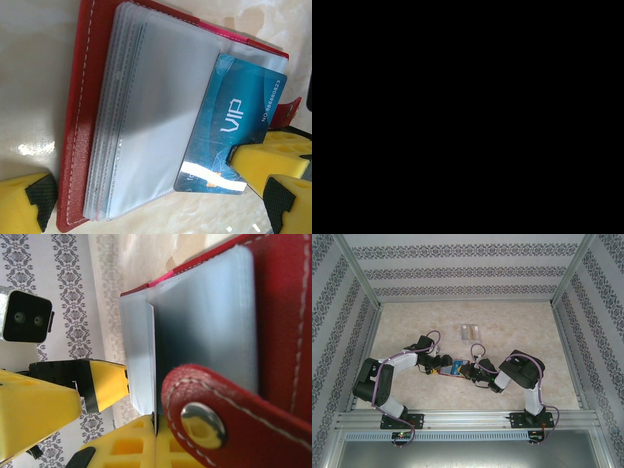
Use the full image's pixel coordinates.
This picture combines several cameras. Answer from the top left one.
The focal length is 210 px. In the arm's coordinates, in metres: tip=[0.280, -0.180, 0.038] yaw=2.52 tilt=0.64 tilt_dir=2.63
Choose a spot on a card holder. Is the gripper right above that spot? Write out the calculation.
Card holder: pixel (89, 82)
Where the gripper would land: (143, 168)
Error right in the picture: about -0.018 m
Error up in the picture: about 0.044 m
Picture right, in the arm's axes = (cos(yaw), sin(yaw)) = (cos(2.52), sin(2.52)) = (-0.813, 0.582)
Picture up, in the arm's axes = (-sin(yaw), cos(yaw)) = (-0.582, -0.813)
Move = error right * picture right + error up * picture up = -0.018 * (-0.813, 0.582) + 0.044 * (-0.582, -0.813) = (-0.011, -0.046) m
Goal = tip + move = (0.280, -0.180) + (-0.011, -0.046) = (0.269, -0.226) m
Length of the move = sqrt((-0.011)^2 + (-0.046)^2) = 0.047 m
Lined up (within 0.02 m)? 0.047 >= 0.02, so no
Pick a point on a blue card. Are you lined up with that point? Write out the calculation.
Blue card: pixel (235, 115)
Where the gripper would land: (143, 168)
Error right in the picture: about 0.061 m
Error up in the picture: about 0.015 m
Picture right, in the arm's axes = (cos(yaw), sin(yaw)) = (cos(2.52), sin(2.52)) = (-0.813, 0.582)
Picture up, in the arm's axes = (-sin(yaw), cos(yaw)) = (-0.582, -0.813)
Move = error right * picture right + error up * picture up = 0.061 * (-0.813, 0.582) + 0.015 * (-0.582, -0.813) = (-0.058, 0.023) m
Goal = tip + move = (0.280, -0.180) + (-0.058, 0.023) = (0.222, -0.157) m
Length of the move = sqrt((-0.058)^2 + 0.023^2) = 0.062 m
Lined up (within 0.02 m)? 0.062 >= 0.02, so no
